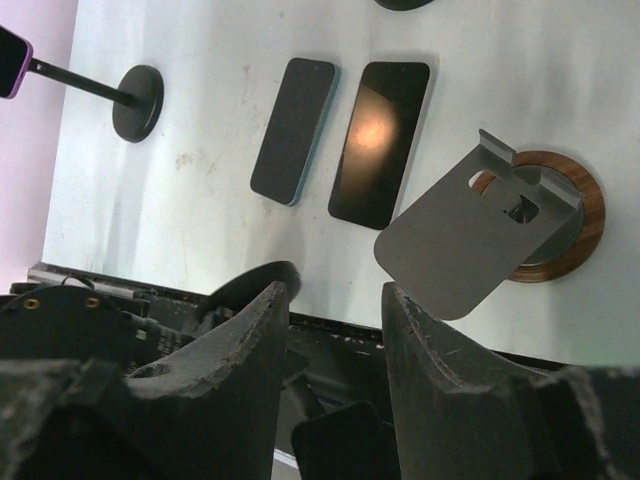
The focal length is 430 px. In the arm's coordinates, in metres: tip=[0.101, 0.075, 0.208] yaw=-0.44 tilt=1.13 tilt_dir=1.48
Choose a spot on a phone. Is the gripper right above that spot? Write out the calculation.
Phone: at (292, 135)
Spot straight below the gripper: (443, 292)
Error right in the image: about -0.193 m
Error up in the image: about 0.161 m
Image right, in the arm's axes = (cos(yaw), sin(yaw)) = (cos(-0.44), sin(-0.44)) = (0.905, -0.426)
Image up, in the arm's axes = (-sin(yaw), cos(yaw)) = (0.426, 0.905)
Move = error right * image right + error up * image up = -0.193 * (0.905, -0.426) + 0.161 * (0.426, 0.905) = (-0.106, 0.228) m
Goal = tip + move = (0.101, 0.075) + (-0.106, 0.228) = (-0.005, 0.303) m
Length of the move = sqrt((-0.106)^2 + 0.228^2) = 0.251 m
Lined up (within 0.02 m)? 0.251 >= 0.02, so no
